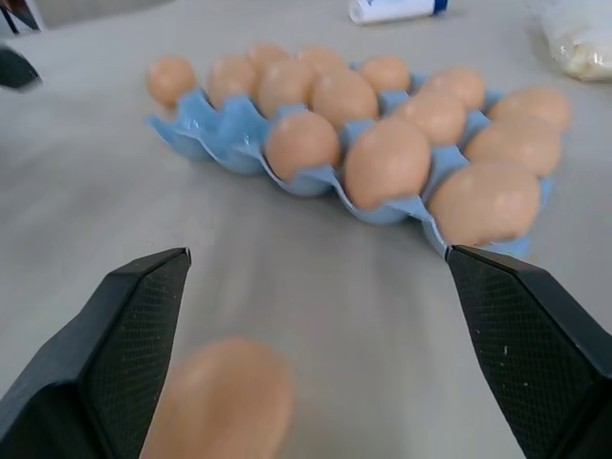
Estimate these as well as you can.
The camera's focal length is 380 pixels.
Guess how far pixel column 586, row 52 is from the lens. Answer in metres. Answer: ~0.338 m.
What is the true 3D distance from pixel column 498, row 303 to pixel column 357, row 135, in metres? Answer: ~0.147 m.
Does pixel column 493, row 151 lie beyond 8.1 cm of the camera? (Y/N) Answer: Y.
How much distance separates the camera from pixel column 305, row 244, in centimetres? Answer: ~20.1 cm.
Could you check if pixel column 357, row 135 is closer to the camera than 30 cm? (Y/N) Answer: Y.
